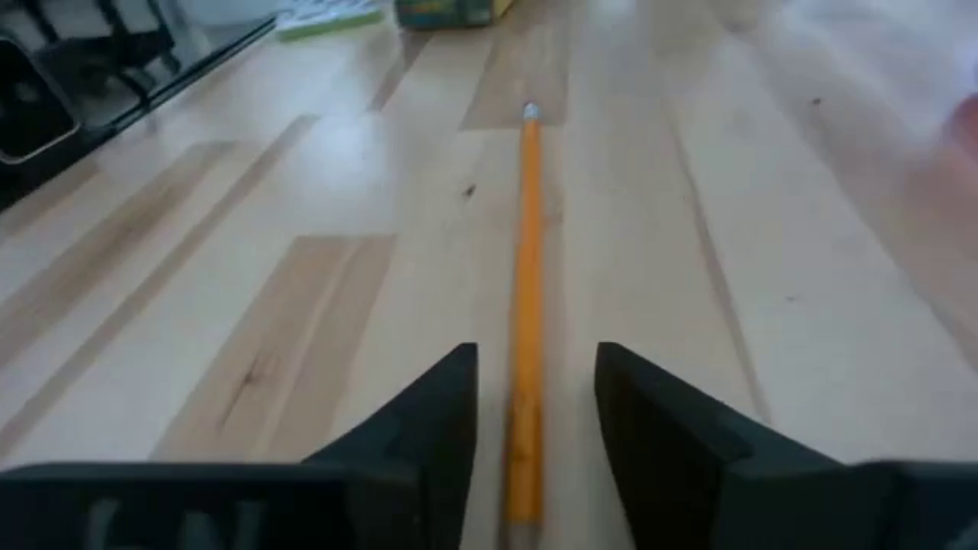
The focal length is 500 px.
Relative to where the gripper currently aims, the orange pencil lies 0.1 in to the left and 0.4 in down.
